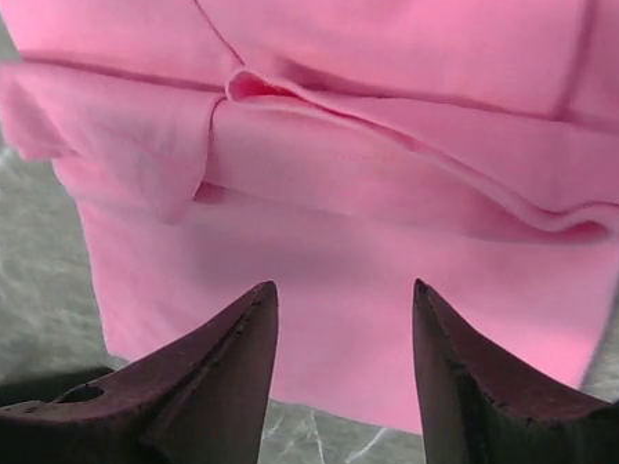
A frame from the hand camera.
what depth is pixel (129, 278) at
Use cm. Leave out the unit. 28.0
depth of pixel (431, 176)
Use cm. Leave out the unit. 16.6
Which of the two, pixel (40, 336) or pixel (532, 87), is further from the camera? pixel (40, 336)
Depth estimate for pixel (141, 145), please. Use cm. Leave out the unit. 20.7
What depth does the camera see pixel (98, 29) at? Use cm. Leave out the unit. 20.2
How far from the camera would you say pixel (520, 238) is? Use cm. Leave out the unit. 15.9
How much distance lies between pixel (40, 336) and pixel (520, 238), point to point? Use cm. Leave out the unit. 35.9
